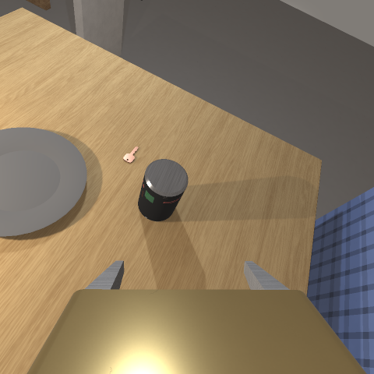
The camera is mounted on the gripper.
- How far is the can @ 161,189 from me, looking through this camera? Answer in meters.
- 0.396 meters.
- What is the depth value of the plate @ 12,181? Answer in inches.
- 17.4 inches.
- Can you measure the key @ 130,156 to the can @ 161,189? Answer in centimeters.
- 18.3 centimeters.
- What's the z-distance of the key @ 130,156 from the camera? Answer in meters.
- 0.542 meters.
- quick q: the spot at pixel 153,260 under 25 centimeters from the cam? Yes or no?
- No.
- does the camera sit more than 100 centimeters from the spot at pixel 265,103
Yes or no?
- Yes.
